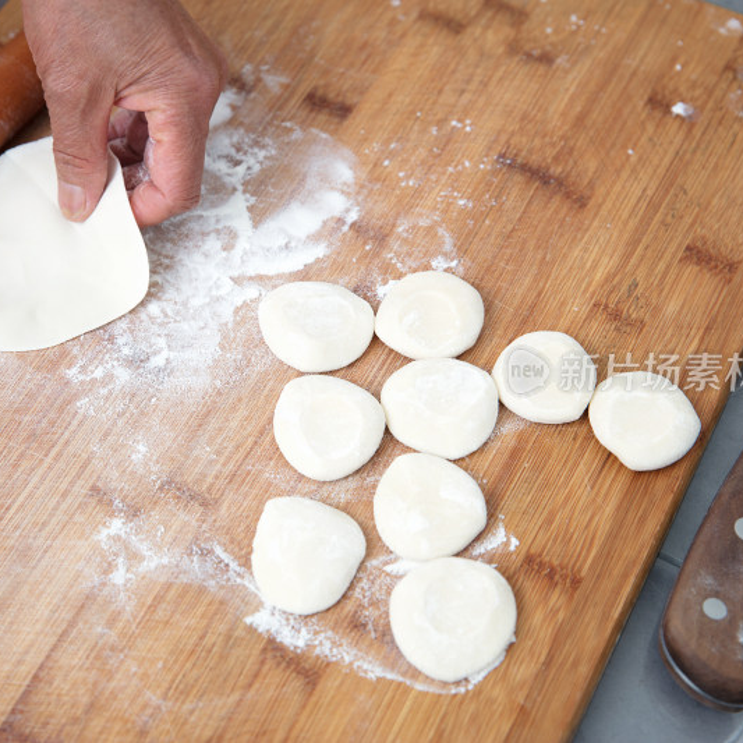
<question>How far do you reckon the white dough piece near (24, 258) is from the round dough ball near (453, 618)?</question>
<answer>roughly 22.5 centimeters</answer>
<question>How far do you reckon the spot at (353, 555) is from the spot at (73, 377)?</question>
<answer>roughly 13.4 centimeters</answer>
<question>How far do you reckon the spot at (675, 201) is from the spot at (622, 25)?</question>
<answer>roughly 10.0 centimeters</answer>
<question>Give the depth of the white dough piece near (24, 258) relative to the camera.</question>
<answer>roughly 55.2 centimeters</answer>
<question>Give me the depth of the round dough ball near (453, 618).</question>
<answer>roughly 48.1 centimeters</answer>
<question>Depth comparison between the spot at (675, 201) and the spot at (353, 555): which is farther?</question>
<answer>the spot at (675, 201)</answer>
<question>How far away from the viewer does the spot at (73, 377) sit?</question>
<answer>roughly 53.7 centimeters</answer>
